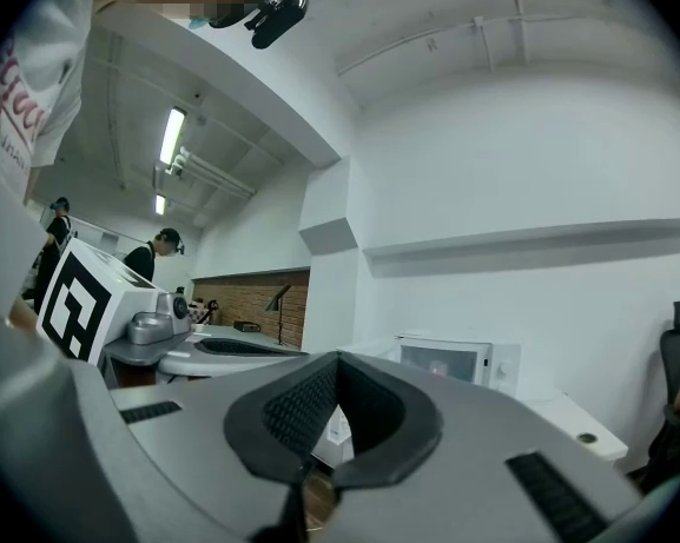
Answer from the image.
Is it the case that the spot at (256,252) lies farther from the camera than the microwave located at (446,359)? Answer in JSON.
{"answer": true}
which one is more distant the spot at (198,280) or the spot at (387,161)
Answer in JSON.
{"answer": "spot at (198,280)"}
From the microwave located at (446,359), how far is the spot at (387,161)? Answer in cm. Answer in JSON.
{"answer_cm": 122.5}
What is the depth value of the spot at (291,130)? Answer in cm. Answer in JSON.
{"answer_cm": 93.1}
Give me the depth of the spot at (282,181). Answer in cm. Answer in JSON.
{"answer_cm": 209.6}
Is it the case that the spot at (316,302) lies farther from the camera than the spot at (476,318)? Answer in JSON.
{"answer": true}
